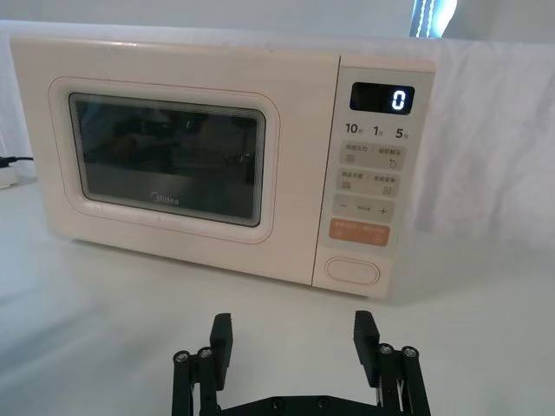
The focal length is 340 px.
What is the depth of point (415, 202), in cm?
63.2
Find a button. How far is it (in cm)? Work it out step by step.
Position in the image: (342, 269)
Edge pixels: (325, 266), (379, 275)
Apparent span = sqrt((379 - 325)^2 + (275 - 266)^2) = 55 px
Physical span: about 5.7 cm
Depth = focal length * physical span / apparent span = 340 * 5.7 / 55 = 35.2 cm
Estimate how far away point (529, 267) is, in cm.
48.3
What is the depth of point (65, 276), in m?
0.383
